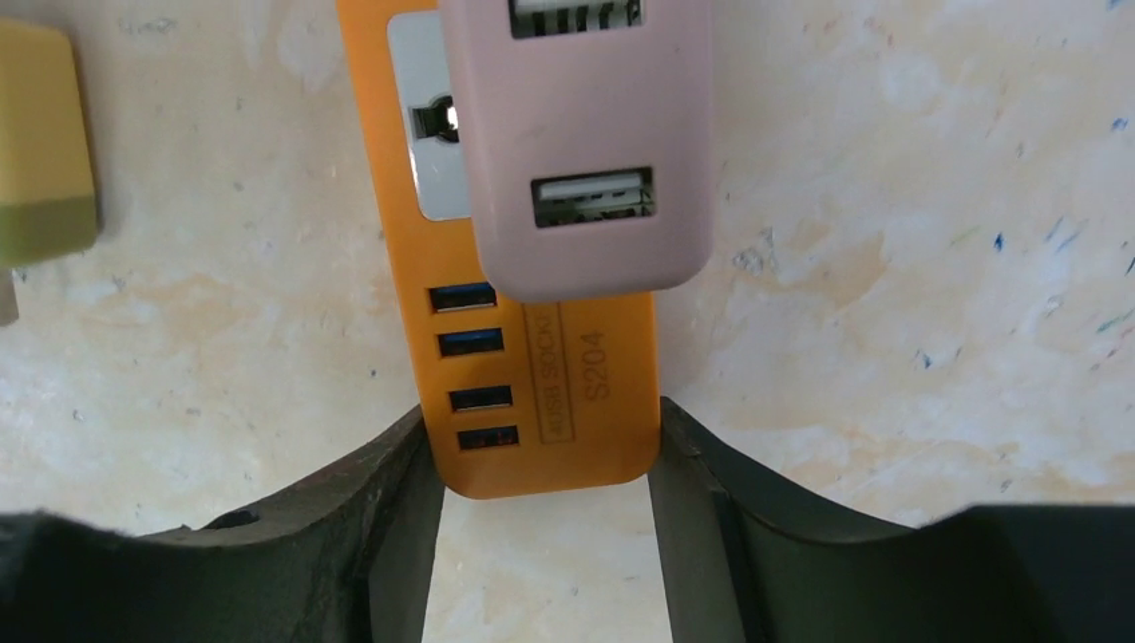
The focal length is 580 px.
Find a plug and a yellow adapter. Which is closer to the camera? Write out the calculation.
Plug: at (581, 74), depth ~ 7.2 cm
Yellow adapter: at (533, 374), depth ~ 11.5 cm
Depths: 7.2 < 11.5
Answer: plug
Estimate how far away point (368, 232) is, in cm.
13.4
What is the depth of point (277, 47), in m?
0.120
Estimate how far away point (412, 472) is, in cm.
10.7
